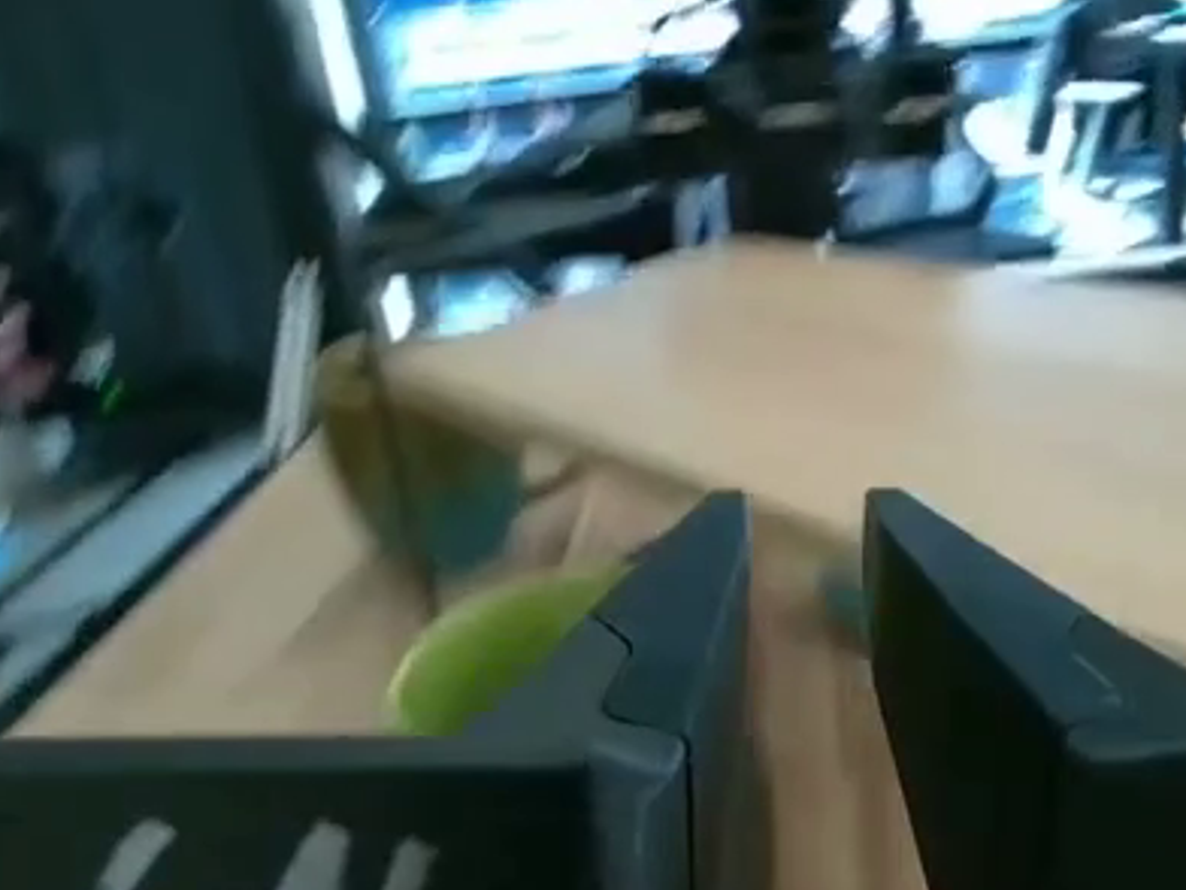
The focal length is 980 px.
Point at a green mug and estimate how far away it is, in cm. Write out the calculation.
Location: (494, 637)
Opposite edges: (393, 723), (572, 569)
Size in pixels = √((572 − 393)² + (723 − 569)²) = 236 px
True size ≈ 6.5 cm
Distance = focal length × true size / size in pixels = 980 × 6.5 / 236 = 27.0 cm
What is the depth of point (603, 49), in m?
3.313
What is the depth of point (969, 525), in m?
0.217
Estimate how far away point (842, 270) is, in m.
0.411
